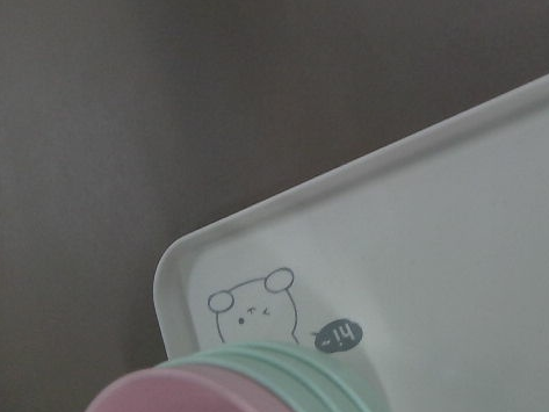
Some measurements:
Estimate the real-world distance between the spot at (501, 41) and the spot at (385, 135). Give it in inches. Tell me briefly. Looks like 2.7 inches.
Which is nearer to us in this shot, the spot at (317, 26) or the spot at (515, 173)? Tell me briefly. The spot at (515, 173), by the look of it.
Depth comparison between the spot at (216, 334) and the spot at (385, 135): which is farther? Answer in a sentence. The spot at (216, 334), it's more distant.
So how far away from us is the spot at (501, 41) in this picture? Give it in inches. Tell me briefly. Close to 9.5 inches.
How far into the scene is the spot at (365, 331), counting from the camera? Give it in inches. Answer in a sentence. It's 10.7 inches away.
distance the spot at (317, 26) and the spot at (501, 389)
Give it in inches. Tell me briefly. 8.1 inches
